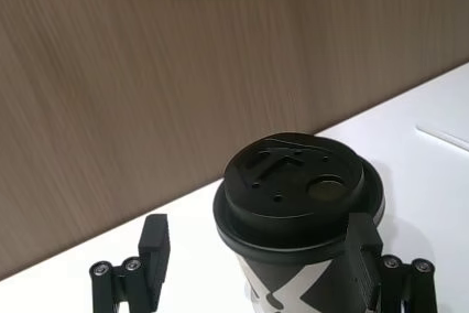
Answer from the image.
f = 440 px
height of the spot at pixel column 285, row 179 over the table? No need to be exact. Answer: 10 cm
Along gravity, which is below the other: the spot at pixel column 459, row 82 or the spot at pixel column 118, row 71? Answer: The spot at pixel column 459, row 82
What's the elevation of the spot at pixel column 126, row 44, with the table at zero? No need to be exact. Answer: 14 cm
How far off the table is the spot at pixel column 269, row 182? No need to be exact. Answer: 10 cm
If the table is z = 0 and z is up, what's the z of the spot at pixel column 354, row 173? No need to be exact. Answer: 11 cm
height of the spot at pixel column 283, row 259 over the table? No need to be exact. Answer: 8 cm
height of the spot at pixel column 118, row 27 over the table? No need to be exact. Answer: 16 cm
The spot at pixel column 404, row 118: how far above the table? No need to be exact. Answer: 0 cm
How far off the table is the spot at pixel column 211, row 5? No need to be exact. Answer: 15 cm
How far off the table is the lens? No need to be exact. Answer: 23 cm
